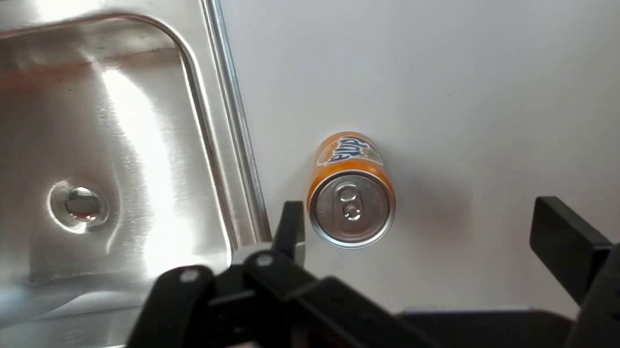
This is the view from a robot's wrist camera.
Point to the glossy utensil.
I can't answer that: there isn't a glossy utensil in the photo.
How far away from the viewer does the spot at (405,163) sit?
36.6 centimeters.
